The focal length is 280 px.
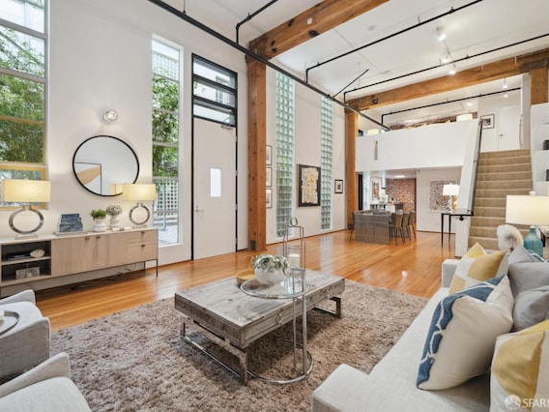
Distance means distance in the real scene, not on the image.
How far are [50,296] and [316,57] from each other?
7.26 metres

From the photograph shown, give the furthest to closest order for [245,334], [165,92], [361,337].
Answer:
[165,92]
[361,337]
[245,334]

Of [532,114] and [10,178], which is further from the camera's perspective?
[532,114]

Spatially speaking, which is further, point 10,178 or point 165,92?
point 165,92

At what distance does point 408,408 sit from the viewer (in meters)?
1.03

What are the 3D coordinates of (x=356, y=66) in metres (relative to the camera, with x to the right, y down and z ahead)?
(2.17, -3.76, 7.63)

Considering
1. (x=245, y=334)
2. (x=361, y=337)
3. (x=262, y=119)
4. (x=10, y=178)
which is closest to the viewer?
(x=245, y=334)

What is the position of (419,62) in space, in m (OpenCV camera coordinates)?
(3.80, -3.78, 7.54)

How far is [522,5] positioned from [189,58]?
244 inches

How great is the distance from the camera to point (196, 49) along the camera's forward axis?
5.29 m

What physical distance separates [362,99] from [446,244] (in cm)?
555

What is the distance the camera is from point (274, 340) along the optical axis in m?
2.39

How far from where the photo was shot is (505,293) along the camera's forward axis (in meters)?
1.27

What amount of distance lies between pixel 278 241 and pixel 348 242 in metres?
1.85

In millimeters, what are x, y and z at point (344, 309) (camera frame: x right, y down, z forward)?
(751, 1127, 3070)

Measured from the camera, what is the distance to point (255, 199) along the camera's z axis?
245 inches

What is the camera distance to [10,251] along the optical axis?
10.4 ft

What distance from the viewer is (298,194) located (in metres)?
7.99

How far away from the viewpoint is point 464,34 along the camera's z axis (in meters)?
6.24

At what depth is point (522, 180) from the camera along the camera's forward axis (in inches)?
246

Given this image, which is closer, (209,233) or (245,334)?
(245,334)

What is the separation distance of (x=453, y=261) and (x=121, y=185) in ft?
14.3

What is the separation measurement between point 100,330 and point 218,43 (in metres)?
5.55
